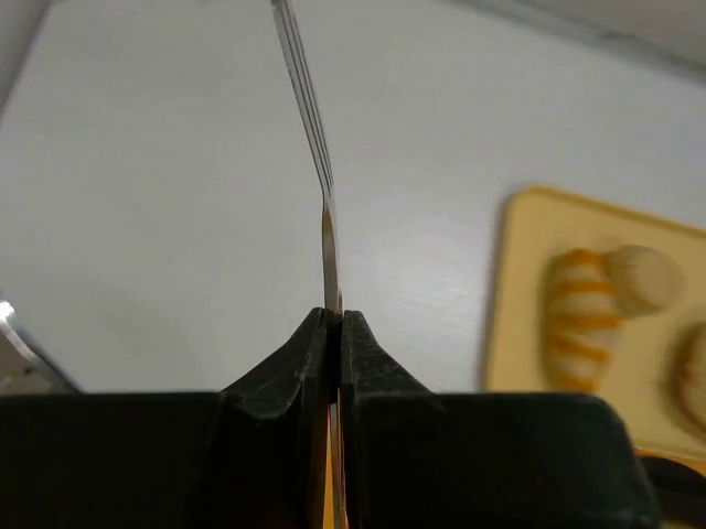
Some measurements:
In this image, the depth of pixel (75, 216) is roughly 35 cm.
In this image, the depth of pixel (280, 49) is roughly 42 cm.
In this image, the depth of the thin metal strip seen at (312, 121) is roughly 40 cm.
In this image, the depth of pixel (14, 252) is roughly 33 cm.
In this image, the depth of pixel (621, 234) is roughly 44 cm.
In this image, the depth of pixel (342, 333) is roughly 12 cm.
